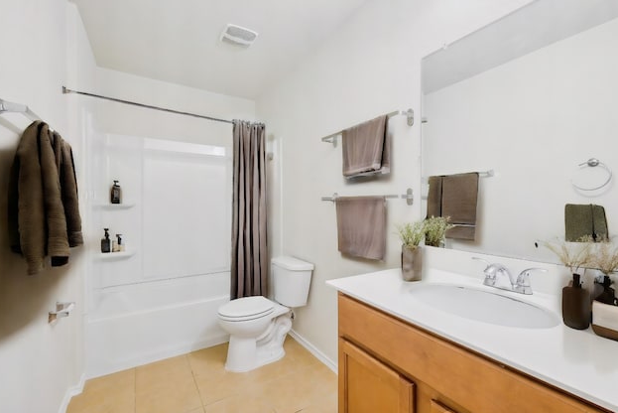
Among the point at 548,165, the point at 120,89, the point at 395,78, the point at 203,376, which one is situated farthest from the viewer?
the point at 120,89

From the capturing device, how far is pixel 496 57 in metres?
1.18

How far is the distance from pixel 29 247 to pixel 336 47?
80.5 inches

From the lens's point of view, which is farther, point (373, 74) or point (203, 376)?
point (203, 376)

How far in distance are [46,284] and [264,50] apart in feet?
6.83

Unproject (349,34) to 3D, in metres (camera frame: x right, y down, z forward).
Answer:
(0.28, -1.18, 1.89)

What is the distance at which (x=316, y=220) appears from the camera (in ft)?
7.32

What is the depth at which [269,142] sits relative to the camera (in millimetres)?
2953

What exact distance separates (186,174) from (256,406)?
203 centimetres

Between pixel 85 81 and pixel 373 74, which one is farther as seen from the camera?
pixel 85 81

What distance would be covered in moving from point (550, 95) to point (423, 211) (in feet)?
2.21

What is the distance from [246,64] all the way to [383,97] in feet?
4.66

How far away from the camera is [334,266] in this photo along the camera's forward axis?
2019mm

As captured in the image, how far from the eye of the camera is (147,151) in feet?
8.36

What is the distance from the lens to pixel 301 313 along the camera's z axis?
2425mm

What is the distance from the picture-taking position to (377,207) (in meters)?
1.62

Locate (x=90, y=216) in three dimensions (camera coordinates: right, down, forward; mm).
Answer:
(-1604, 76, 2044)

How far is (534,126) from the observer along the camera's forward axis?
1053 millimetres

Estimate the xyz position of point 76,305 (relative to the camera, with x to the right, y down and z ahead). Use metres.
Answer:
(-1.53, 0.65, 1.84)

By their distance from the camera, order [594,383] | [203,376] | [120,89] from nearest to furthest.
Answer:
[594,383] → [203,376] → [120,89]

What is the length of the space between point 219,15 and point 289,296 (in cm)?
209

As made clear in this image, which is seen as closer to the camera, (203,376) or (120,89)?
(203,376)

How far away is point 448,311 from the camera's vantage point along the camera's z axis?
1.17m
